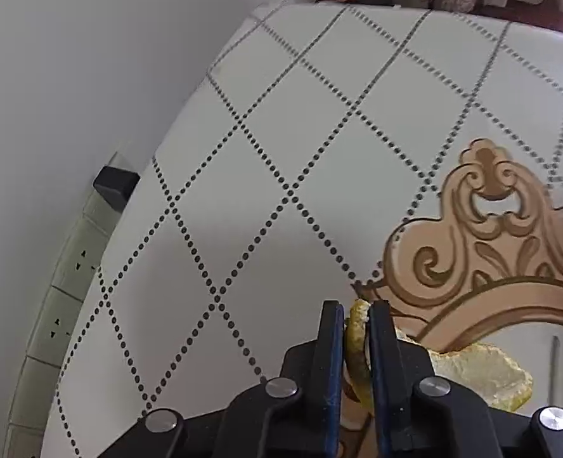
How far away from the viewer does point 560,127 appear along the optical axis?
173 millimetres

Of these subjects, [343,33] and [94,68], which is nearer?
[343,33]

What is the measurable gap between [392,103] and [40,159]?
33.4 centimetres

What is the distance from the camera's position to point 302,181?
199 mm

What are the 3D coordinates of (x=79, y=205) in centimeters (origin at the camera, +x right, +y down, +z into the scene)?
(-22.9, -2.3, 39.6)

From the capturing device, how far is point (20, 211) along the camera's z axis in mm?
323

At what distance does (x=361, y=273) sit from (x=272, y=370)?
5.8cm

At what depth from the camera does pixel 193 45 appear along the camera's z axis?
514mm

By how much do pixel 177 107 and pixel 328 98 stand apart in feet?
1.187

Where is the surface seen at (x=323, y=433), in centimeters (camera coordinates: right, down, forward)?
(0.7, 4.1, 7.0)

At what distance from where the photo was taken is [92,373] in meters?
0.180

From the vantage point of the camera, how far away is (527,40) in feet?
0.682

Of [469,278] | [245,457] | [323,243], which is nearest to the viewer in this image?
[245,457]

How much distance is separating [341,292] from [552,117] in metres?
0.157

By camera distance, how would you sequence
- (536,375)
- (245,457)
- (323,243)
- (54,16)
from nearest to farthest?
(245,457), (536,375), (323,243), (54,16)

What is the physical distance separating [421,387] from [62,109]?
406 millimetres

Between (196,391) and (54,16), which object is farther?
(54,16)

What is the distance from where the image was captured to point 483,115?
19.0 centimetres

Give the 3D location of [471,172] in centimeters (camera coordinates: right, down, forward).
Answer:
(9.4, -2.8, 17.6)

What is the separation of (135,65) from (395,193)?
1.269ft

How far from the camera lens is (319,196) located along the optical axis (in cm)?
19.2

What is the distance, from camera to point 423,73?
0.214m

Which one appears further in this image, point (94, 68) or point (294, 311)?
point (94, 68)
